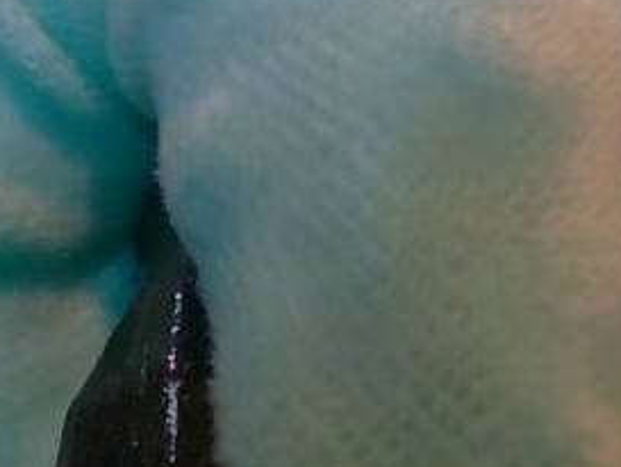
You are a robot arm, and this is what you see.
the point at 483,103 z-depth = 2 inches
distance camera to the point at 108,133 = 3 inches
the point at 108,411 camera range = 3 inches
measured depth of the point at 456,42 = 2 inches
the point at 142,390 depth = 3 inches
